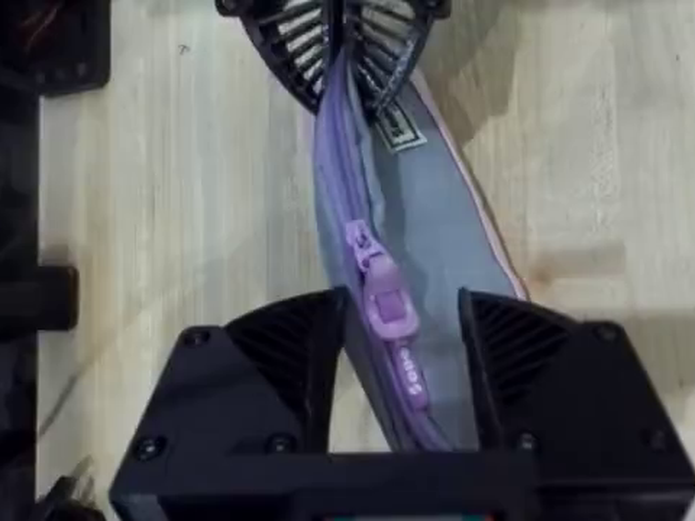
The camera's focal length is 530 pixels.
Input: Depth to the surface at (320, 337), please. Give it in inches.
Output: It's about 6.3in away.
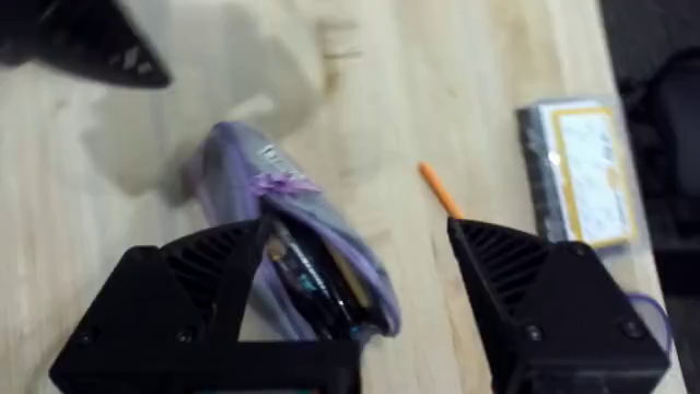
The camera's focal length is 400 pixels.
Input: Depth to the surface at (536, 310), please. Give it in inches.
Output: It's about 5.2in away.
